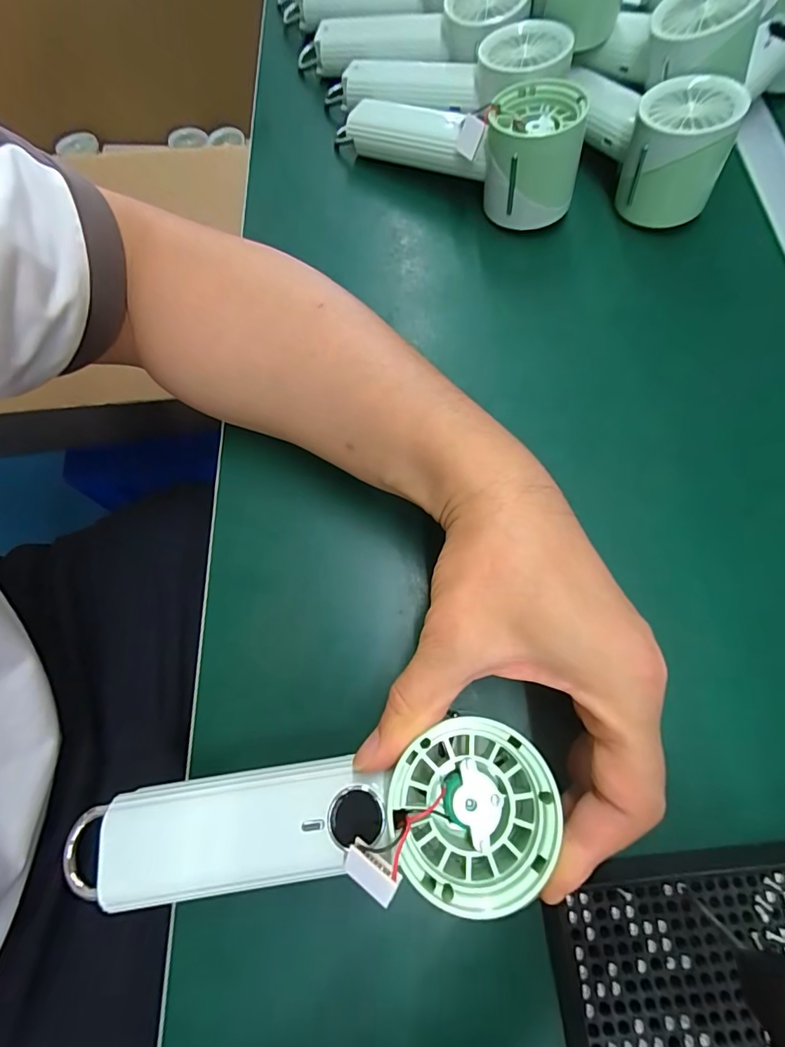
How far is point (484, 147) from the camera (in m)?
0.299
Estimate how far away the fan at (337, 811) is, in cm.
17.6
